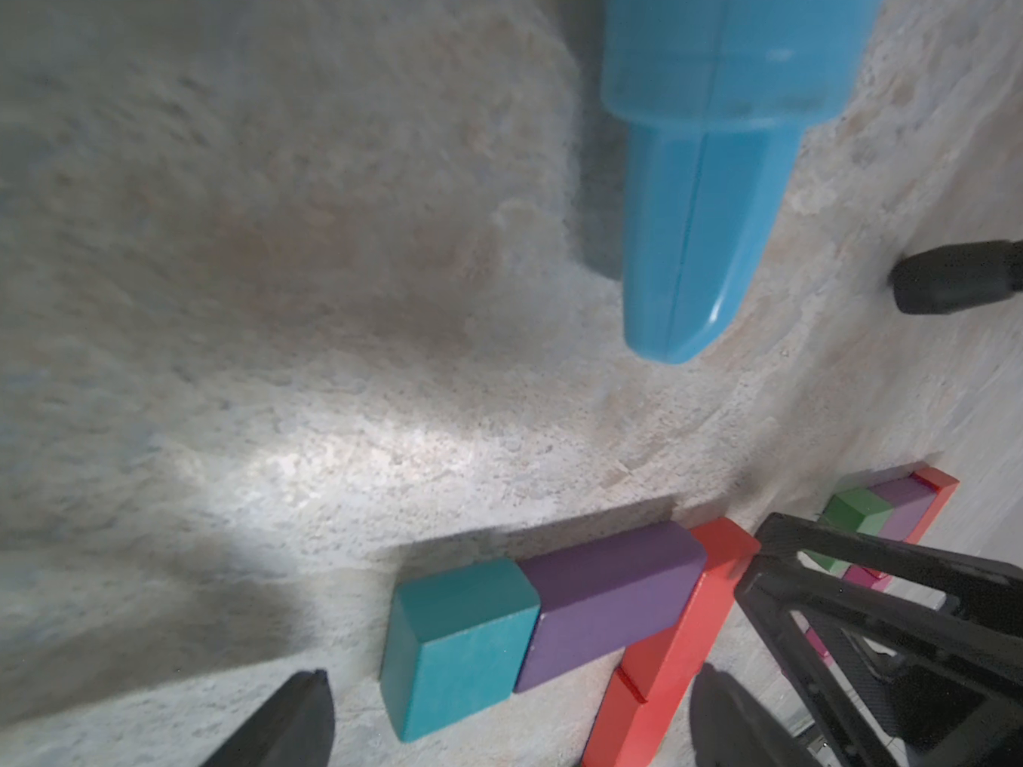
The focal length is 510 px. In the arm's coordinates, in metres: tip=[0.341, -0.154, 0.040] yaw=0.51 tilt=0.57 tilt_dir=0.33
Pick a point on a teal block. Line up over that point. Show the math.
Teal block: at (462, 649)
Going straight down, the gripper lands at: (486, 636)
Error right in the image ≈ -0.005 m
Error up in the image ≈ -0.001 m
Image right, in the arm's axes = (cos(yaw), sin(yaw)) = (cos(0.51), sin(0.51)) = (0.873, 0.488)
Image up, in the arm's axes = (-sin(yaw), cos(yaw)) = (-0.488, 0.873)
Move = error right · image right + error up · image up = -0.005 · (0.873, 0.488) + (-0.001) · (-0.488, 0.873) = (-0.004, -0.003) m
Target = tip + move = (0.341, -0.154) + (-0.004, -0.003) = (0.337, -0.157) m
Distance to move = √((-0.004)² + (-0.003)²) = 0.005 m
Lined up before the move (within 0.02 m)? 0.005 < 0.02, so yes
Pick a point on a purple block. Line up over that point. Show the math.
Purple block: at (609, 593)
Going straight down, the gripper lands at: (486, 636)
Error right in the image ≈ 0.033 m
Error up in the image ≈ -0.009 m (measured parallel to the ground, though from here the point appears above the landing spot)
Image right, in the arm's axes = (cos(yaw), sin(yaw)) = (cos(0.51), sin(0.51)) = (0.873, 0.488)
Image up, in the arm's axes = (-sin(yaw), cos(yaw)) = (-0.488, 0.873)
Move = error right · image right + error up · image up = 0.033 · (0.873, 0.488) + (-0.009) · (-0.488, 0.873) = (0.033, 0.008) m
Target = tip + move = (0.341, -0.154) + (0.033, 0.008) = (0.374, -0.146) m
Distance to move = √(0.033² + 0.008²) = 0.034 m
Lined up before the move (within 0.02 m)? 0.034 ≥ 0.02, so no
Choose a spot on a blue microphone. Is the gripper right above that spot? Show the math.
Blue microphone: at (703, 202)
Going straight down, the gripper lands at: (486, 636)
Error right in the image ≈ 0.031 m
Error up in the image ≈ 0.078 m
Image right, in the arm's axes = (cos(yaw), sin(yaw)) = (cos(0.51), sin(0.51)) = (0.873, 0.488)
Image up, in the arm's axes = (-sin(yaw), cos(yaw)) = (-0.488, 0.873)
Move = error right · image right + error up · image up = 0.031 · (0.873, 0.488) + 0.078 · (-0.488, 0.873) = (-0.011, 0.083) m
Target = tip + move = (0.341, -0.154) + (-0.011, 0.083) = (0.330, -0.071) m
Distance to move = √((-0.011)² + 0.083²) = 0.084 m
Lined up (within 0.02 m)? 0.084 ≥ 0.02, so no
